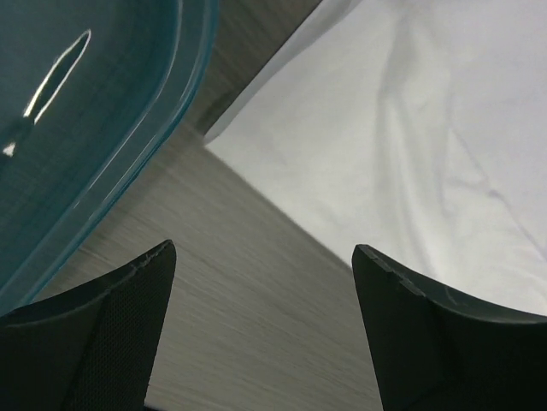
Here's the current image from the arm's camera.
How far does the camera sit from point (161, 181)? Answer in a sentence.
Measured from the camera, point (161, 181) is 22.1 centimeters away.
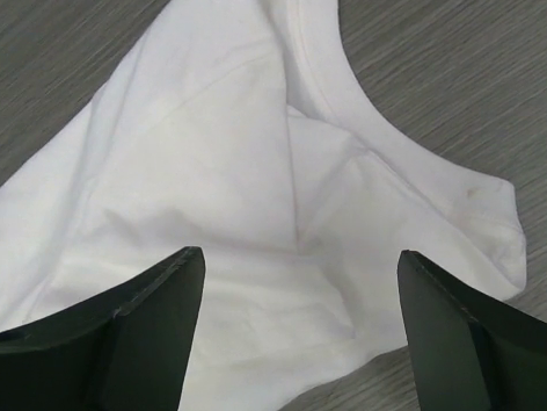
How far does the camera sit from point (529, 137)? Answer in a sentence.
Measured from the camera, point (529, 137) is 22.2 centimeters away.
